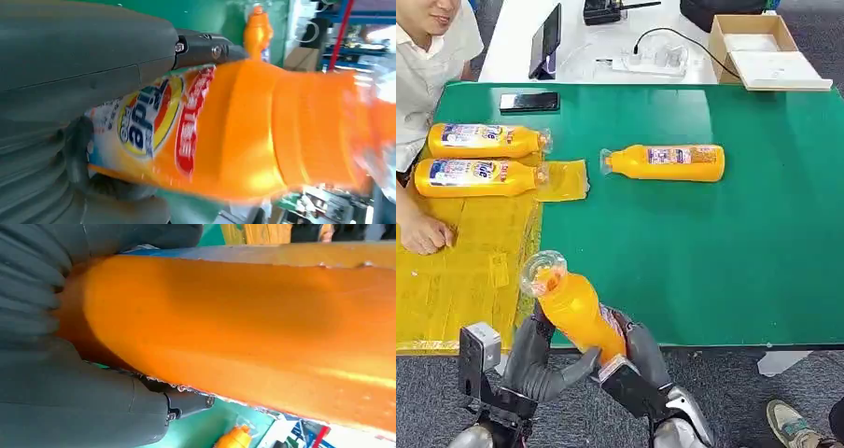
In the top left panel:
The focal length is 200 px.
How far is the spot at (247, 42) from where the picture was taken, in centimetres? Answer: Around 47.7 centimetres
